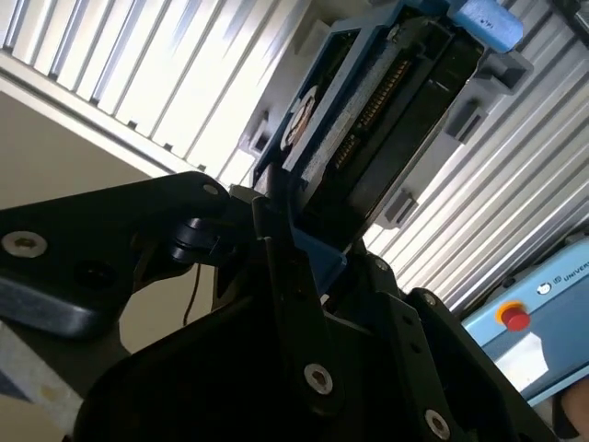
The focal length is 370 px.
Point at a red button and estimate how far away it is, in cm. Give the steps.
Pixel: (516, 319)
Endpoints: (507, 327), (523, 311)
Size in pixels = √((523 - 507)² + (327 - 311)²) = 23 px
Actual size ≈ 2.7 cm
Depth = focal length · actual size / size in pixels = 370 · 2.7 / 23 = 43.4 cm
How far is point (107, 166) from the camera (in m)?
0.403
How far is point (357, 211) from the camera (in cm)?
13.0
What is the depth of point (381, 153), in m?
0.124
